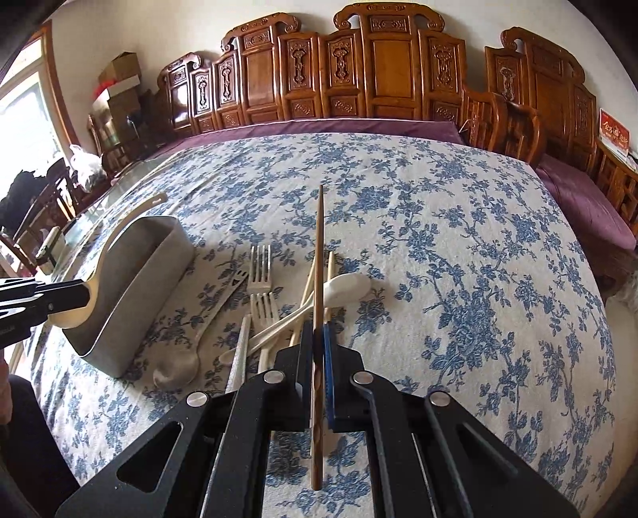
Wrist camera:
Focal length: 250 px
[request] Depth-wise, the spot at pixel (165, 115) or the white spoon @ (343, 289): which comes first?
[reply] the white spoon @ (343, 289)
[request] If I'm looking through this camera, how far away is the grey spoon @ (180, 365)?
[reply] 7.4 in
[request] Ranking the spot at pixel (250, 71) and the blue floral cloth @ (459, 247) by distance from the camera, which comes out farther?
[reply] the spot at pixel (250, 71)
